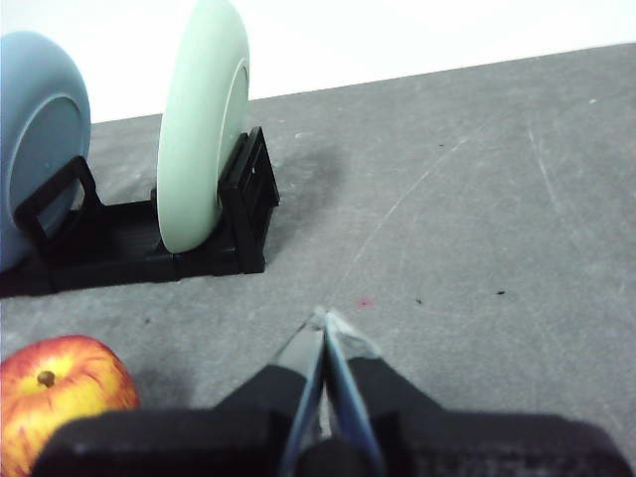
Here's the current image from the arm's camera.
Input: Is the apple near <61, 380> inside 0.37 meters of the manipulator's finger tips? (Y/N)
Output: Y
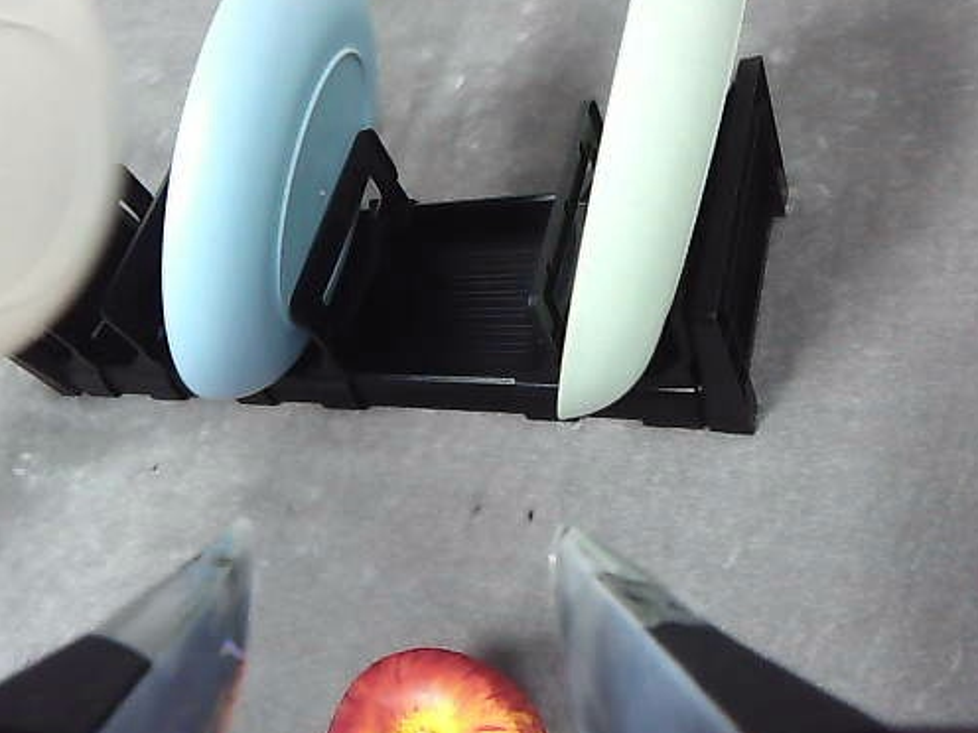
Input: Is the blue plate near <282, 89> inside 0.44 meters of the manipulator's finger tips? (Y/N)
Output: Y
